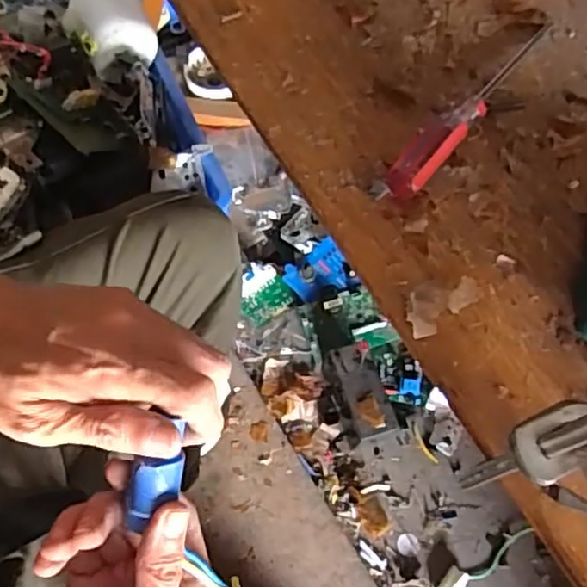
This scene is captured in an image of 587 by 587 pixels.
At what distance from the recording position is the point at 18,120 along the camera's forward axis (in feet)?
2.473

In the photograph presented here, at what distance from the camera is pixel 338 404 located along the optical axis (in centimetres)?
106.1

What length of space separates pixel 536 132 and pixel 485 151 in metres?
0.035

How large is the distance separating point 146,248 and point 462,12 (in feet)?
1.003

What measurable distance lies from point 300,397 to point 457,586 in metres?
0.382

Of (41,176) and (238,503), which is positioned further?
(238,503)

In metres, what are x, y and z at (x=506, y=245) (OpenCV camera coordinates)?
(0.120, -0.026, 0.371)

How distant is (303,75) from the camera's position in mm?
418

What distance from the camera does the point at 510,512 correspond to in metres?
1.015

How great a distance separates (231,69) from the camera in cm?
42.3

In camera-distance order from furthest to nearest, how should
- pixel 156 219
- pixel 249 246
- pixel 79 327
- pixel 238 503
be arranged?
1. pixel 249 246
2. pixel 238 503
3. pixel 156 219
4. pixel 79 327

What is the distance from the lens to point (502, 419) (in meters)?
0.323

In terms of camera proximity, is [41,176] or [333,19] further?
[41,176]

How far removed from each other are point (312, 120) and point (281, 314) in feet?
2.447

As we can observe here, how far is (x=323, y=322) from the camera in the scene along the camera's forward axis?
1108mm

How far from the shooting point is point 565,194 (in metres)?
0.387

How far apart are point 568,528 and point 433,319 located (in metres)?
0.123

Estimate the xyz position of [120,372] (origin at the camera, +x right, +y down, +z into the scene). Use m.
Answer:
(-0.075, 0.035, 0.267)

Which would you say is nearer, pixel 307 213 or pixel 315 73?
pixel 315 73

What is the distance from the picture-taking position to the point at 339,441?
1047 mm

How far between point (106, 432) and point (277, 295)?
34.55 inches

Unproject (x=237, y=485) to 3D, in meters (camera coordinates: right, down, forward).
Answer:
(-0.092, 0.309, 0.978)

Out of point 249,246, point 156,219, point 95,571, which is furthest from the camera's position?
point 249,246
